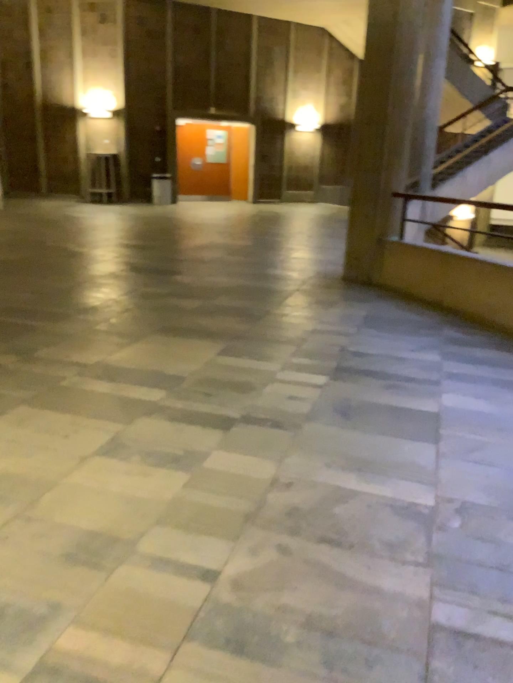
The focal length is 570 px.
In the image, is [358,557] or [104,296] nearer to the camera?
[358,557]

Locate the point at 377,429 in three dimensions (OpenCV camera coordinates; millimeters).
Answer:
(564, 445, 2670)

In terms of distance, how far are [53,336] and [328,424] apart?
2096 millimetres

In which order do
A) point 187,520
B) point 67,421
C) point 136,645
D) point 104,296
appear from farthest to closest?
point 104,296, point 67,421, point 187,520, point 136,645

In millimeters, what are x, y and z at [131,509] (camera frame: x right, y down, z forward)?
(-437, 616, 2012)

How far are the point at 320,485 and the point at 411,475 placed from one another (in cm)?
39

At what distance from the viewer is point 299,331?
4137 mm

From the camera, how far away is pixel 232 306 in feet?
15.4

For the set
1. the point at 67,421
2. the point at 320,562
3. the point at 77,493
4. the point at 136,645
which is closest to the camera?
the point at 136,645

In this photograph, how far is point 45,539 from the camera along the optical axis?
72.9 inches

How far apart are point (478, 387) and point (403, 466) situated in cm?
110

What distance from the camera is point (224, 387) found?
3.11 meters

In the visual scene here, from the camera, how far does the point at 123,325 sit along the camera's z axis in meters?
4.11

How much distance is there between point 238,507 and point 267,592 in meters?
0.43

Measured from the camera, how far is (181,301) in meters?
4.78

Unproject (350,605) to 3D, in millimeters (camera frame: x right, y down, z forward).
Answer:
(264, 760, 1604)

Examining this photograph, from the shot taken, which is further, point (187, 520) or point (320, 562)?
point (187, 520)

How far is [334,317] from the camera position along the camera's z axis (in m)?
4.53

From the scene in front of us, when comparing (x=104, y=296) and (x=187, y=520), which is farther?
(x=104, y=296)

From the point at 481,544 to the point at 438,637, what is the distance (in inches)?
18.4

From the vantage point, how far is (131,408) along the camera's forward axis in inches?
111

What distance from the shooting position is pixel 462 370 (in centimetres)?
345

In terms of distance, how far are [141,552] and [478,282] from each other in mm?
3542
